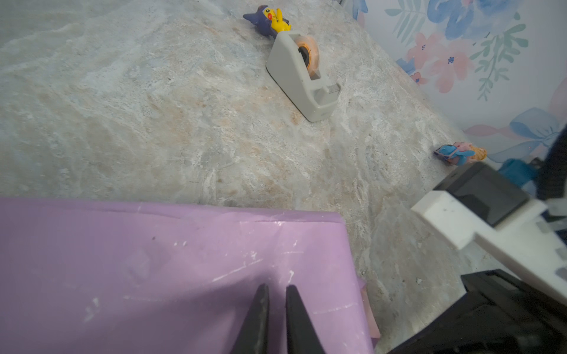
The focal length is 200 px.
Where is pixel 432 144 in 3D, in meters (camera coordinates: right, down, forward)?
(0.290, -0.065, 0.374)

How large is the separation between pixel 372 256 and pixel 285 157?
0.146m

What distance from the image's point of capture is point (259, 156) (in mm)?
232

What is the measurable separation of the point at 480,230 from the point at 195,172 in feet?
0.721

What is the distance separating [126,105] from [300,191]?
0.663 ft

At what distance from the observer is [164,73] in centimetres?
24.0

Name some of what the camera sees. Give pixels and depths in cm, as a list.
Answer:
- tape dispenser (294, 77): 27.4 cm

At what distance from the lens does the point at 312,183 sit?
0.788ft

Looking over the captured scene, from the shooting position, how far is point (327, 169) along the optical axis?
25.8 cm

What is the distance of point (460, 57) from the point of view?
0.444 meters

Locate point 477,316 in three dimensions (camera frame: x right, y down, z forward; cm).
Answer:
(12.7, 8.0, 12.6)

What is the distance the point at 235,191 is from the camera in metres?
0.203

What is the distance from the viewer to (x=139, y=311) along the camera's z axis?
0.076 metres

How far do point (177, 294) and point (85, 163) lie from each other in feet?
0.533

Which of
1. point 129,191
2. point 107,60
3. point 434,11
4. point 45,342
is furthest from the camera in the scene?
point 434,11

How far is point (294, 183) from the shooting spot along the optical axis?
9.11 inches

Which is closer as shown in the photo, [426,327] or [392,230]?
[426,327]

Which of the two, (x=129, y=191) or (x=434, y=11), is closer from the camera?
(x=129, y=191)
